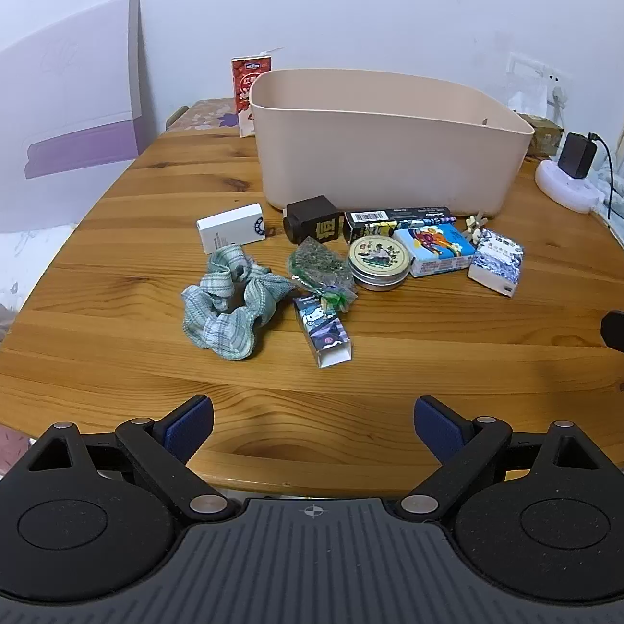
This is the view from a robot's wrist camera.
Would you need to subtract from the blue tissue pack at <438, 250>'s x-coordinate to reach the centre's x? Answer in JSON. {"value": "yes"}
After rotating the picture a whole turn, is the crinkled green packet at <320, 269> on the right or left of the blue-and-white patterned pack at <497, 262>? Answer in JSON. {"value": "left"}
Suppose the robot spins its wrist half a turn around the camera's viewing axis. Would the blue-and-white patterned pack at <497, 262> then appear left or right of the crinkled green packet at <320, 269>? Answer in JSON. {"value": "left"}
